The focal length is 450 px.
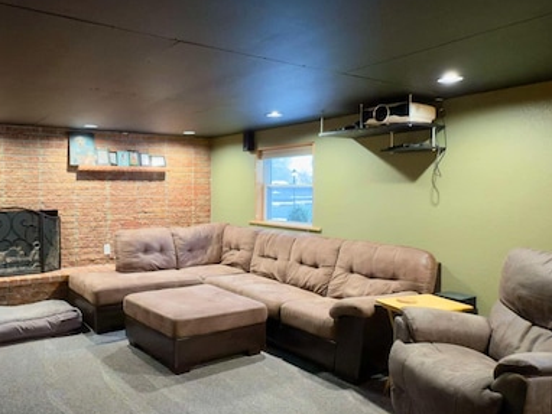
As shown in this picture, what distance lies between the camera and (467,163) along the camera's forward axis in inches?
147

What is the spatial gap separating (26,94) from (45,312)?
6.90 feet

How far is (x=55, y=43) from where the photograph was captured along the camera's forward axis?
6.84 ft

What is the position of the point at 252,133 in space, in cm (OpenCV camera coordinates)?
(-32, -92, 566)

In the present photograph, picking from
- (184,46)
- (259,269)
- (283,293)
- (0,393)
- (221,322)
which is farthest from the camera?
(259,269)

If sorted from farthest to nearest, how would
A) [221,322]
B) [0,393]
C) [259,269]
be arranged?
[259,269] → [221,322] → [0,393]

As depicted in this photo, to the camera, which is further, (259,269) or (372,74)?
(259,269)

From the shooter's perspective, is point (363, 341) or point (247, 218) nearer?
point (363, 341)

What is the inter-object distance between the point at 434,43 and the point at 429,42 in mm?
40

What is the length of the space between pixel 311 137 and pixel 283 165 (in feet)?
2.24

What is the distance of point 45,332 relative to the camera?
396 cm

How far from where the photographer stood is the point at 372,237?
446 cm

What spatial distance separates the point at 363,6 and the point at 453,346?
199 cm

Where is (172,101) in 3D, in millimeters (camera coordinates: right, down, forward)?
(-859, -872, 3653)

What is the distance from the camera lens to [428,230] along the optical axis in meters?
4.01

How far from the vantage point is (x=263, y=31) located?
2061 millimetres

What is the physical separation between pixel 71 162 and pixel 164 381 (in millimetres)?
3023

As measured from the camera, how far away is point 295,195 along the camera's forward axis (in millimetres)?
5481

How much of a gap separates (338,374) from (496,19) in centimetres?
250

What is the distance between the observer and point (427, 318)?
2.86 metres

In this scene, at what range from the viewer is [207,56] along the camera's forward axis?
243cm

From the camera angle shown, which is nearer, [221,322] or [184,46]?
[184,46]

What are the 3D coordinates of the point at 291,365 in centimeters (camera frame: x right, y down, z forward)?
(10, 126, 366)
